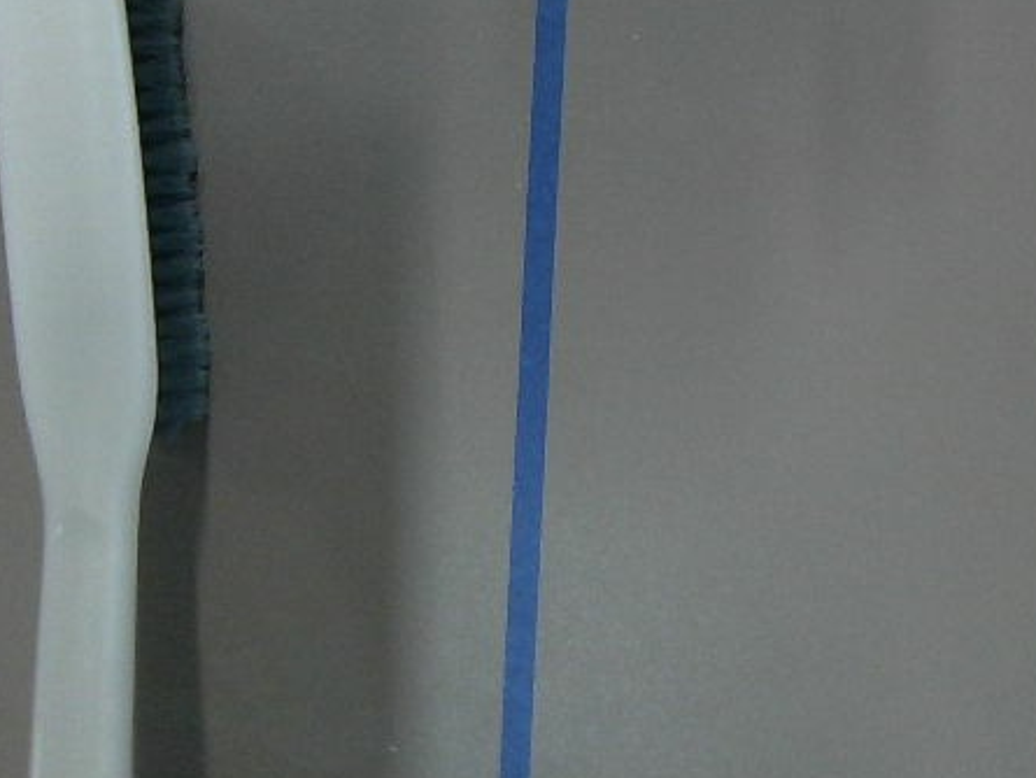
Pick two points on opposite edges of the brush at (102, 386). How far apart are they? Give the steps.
Physical size ≈ 5.7 cm
Endpoints: (21, 391), (205, 381)
Size in pixels = sqrt((205 - 21)^2 + (391 - 381)^2) = 184 px
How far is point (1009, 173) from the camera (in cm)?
36.0
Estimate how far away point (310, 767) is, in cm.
35.7
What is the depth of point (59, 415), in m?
0.299
